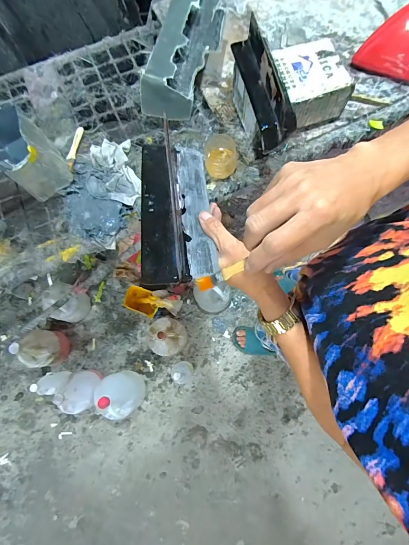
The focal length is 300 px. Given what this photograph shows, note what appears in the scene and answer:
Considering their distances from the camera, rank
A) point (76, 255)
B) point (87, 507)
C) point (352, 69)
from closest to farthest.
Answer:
point (76, 255), point (352, 69), point (87, 507)

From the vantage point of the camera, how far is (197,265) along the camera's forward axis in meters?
0.35

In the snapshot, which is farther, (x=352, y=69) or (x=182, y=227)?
(x=352, y=69)

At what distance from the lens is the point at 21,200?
0.76m

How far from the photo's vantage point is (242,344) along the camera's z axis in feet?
4.33

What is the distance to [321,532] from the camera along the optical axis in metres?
1.16

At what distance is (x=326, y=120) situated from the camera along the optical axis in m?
0.76

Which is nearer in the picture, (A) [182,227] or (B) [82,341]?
(A) [182,227]

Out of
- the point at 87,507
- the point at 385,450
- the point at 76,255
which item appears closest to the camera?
the point at 385,450

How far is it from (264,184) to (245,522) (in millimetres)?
1256

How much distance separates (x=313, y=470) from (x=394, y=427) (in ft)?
4.20

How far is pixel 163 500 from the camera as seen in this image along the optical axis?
1.17 meters

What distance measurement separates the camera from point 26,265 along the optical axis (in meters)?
0.71

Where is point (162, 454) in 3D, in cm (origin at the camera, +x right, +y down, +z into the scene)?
(-18.0, 76.9, 124.4)

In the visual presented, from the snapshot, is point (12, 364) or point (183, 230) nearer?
point (183, 230)

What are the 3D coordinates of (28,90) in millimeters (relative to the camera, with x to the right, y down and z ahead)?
(-502, -518, 850)

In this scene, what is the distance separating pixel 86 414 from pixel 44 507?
1.275 feet

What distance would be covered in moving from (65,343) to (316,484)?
4.045ft

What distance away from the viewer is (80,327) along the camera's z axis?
1.39m

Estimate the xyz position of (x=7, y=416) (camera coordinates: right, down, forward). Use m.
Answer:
(-0.874, 0.639, 1.300)

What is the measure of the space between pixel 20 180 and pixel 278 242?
2.153 feet

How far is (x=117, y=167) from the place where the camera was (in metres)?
0.76

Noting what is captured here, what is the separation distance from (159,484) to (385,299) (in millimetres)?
1306
